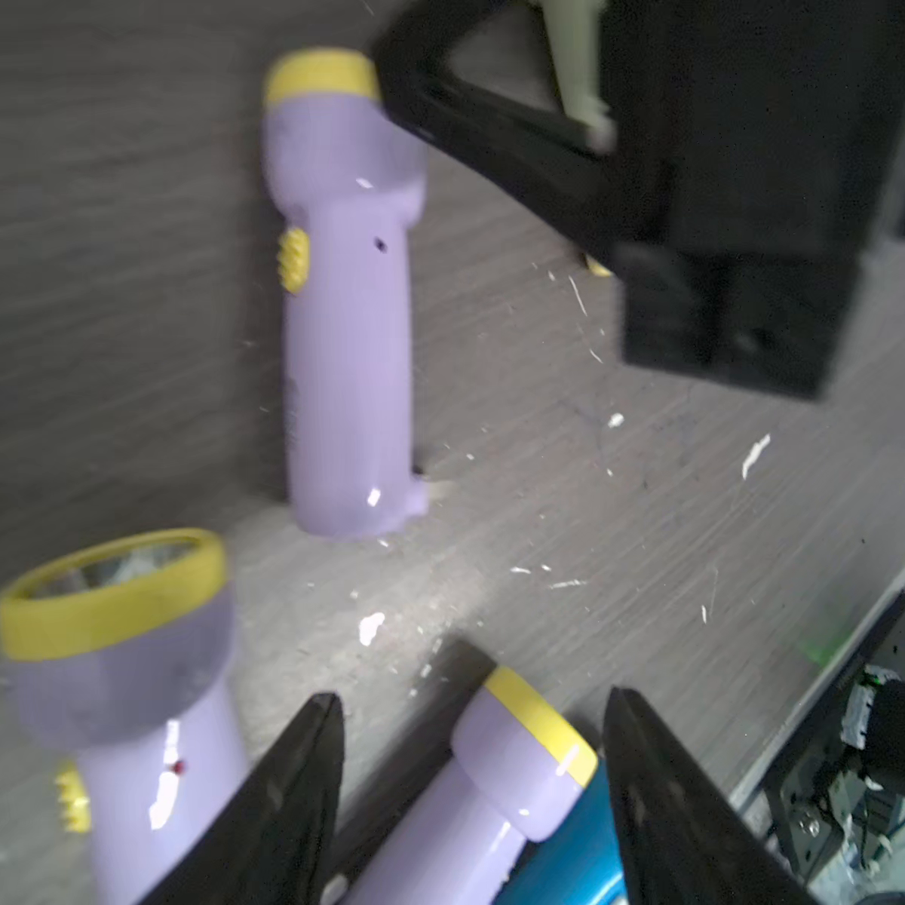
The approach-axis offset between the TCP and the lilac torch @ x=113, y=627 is 1.6 centimetres.
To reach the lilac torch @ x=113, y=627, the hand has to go left.
